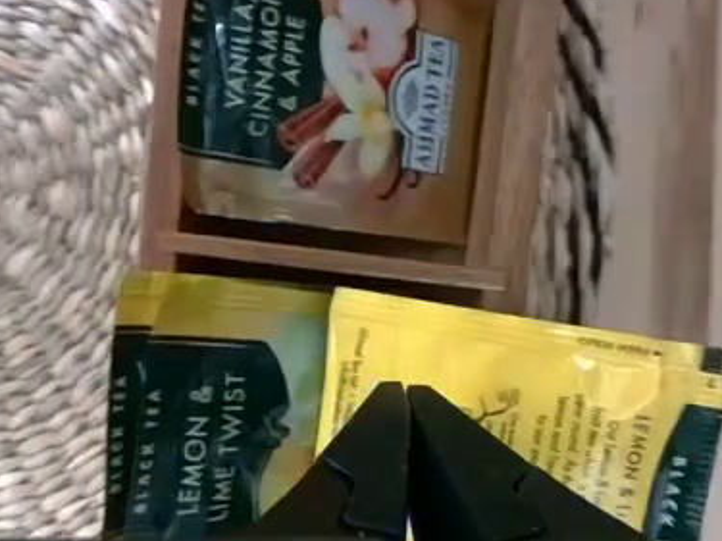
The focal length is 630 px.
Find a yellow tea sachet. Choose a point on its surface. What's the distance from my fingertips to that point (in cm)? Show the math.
Where the fingertips would meet: pixel (416, 418), depth ≈ 11.0 cm
Yellow tea sachet: pixel (599, 401), depth ≈ 11.1 cm
Forward = object depth - fingertip depth = 11.1 - 11.0 = 0.1 cm
Right of the fingertips ≈ 3.3 cm
Down from the fingertips ≈ -0.3 cm
Distance = √(forward² + right² + down²) = √(0.1² + 3.3² + (-0.3)²) = 3.3 cm
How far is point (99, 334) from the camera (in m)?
0.179
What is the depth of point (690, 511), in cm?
11.1
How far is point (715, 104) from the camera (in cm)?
16.9
